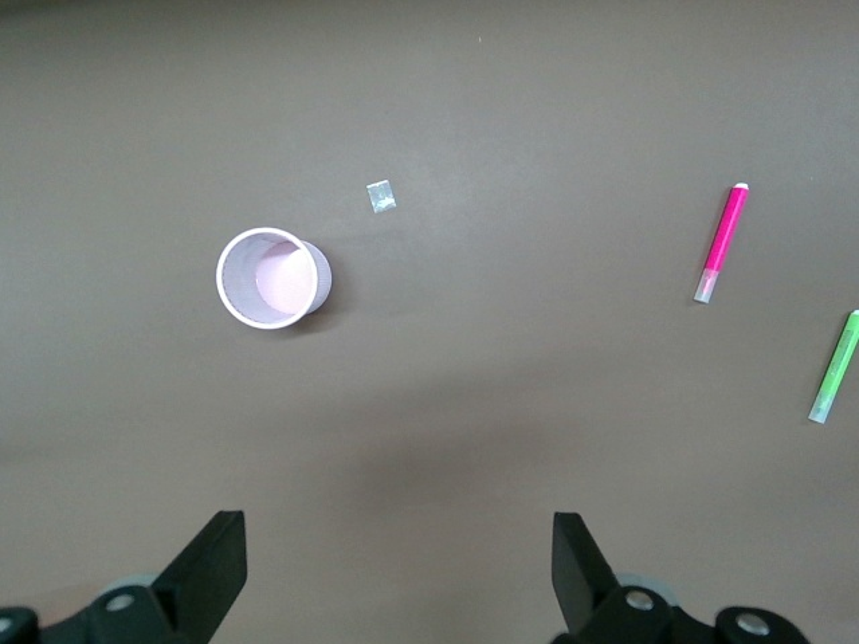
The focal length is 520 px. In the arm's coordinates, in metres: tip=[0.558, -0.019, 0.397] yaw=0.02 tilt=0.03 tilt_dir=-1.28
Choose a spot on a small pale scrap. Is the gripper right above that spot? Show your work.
Small pale scrap: pixel (383, 197)
Spot straight below the gripper: (421, 341)
Gap right in the image: about -0.036 m
Gap up in the image: about 0.153 m
Image right, in the arm's axes = (cos(yaw), sin(yaw)) = (cos(0.02), sin(0.02)) = (1.000, 0.020)
Image up, in the arm's axes = (-sin(yaw), cos(yaw)) = (-0.020, 1.000)
Move = gap right * image right + gap up * image up = -0.036 * (1.000, 0.020) + 0.153 * (-0.020, 1.000) = (-0.039, 0.152) m
New position = tip + move = (0.558, -0.019) + (-0.039, 0.152) = (0.519, 0.133) m
Distance to move = sqrt((-0.039)^2 + 0.152^2) = 0.157 m
Lined up (within 0.02 m)? 0.157 >= 0.02, so no
